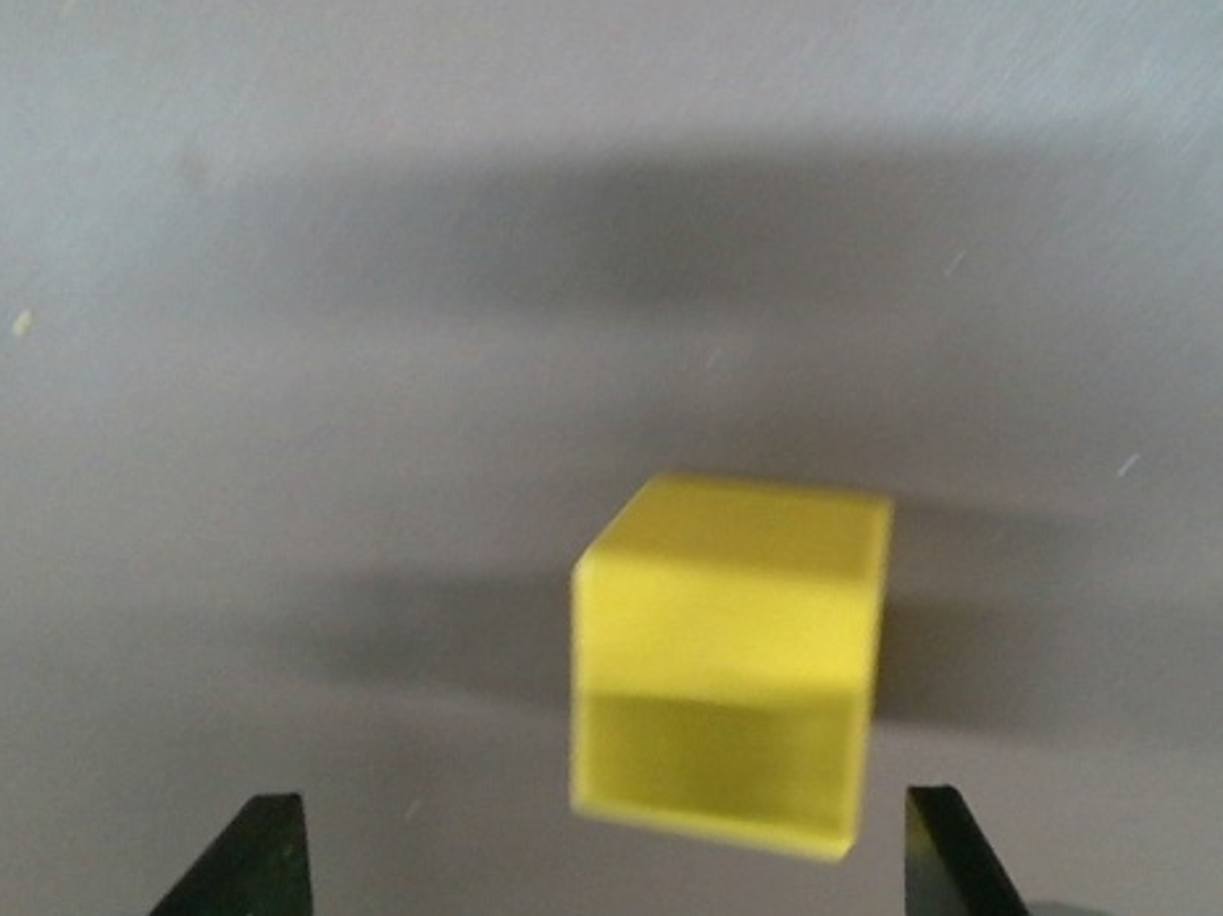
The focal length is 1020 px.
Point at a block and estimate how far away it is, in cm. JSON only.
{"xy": [729, 669], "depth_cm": 17.3}
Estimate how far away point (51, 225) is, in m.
0.238
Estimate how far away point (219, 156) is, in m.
0.223
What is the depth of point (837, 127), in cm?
19.1
